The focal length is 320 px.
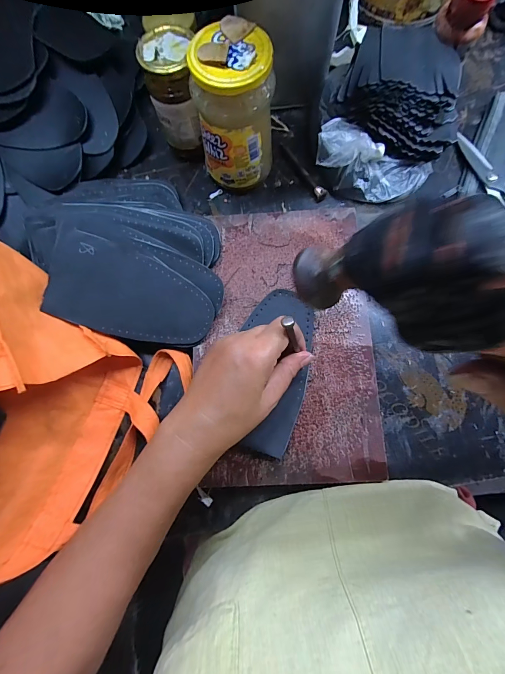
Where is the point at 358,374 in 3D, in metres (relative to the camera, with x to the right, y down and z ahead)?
(0.105, 0.037, 0.318)

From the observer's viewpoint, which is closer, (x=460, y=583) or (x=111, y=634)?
(x=460, y=583)

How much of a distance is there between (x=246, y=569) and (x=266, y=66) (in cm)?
38.8

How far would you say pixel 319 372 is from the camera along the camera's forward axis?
0.320 metres

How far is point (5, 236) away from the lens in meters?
0.386

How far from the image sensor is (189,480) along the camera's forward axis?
24.5 centimetres

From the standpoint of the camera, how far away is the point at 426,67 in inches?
13.03

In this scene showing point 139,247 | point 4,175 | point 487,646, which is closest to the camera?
point 487,646

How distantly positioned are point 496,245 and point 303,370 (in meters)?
0.239

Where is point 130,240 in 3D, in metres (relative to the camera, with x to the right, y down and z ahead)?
(-0.123, -0.097, 0.324)

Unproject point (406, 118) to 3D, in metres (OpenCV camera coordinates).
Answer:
(0.161, -0.227, 0.335)

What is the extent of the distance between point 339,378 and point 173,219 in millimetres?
235

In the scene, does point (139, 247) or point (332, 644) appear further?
point (139, 247)

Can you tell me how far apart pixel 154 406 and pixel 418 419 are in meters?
0.272

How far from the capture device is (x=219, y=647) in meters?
0.164

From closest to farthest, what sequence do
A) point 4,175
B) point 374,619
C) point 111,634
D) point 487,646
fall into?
point 487,646
point 374,619
point 111,634
point 4,175

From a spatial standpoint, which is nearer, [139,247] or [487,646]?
[487,646]

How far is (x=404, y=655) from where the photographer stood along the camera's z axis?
0.512 ft

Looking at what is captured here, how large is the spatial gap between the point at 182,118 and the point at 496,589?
45.7 cm

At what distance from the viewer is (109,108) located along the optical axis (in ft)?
1.271

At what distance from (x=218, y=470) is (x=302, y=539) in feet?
0.314

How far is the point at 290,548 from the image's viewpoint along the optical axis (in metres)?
0.231

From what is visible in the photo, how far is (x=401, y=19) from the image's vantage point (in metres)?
0.429
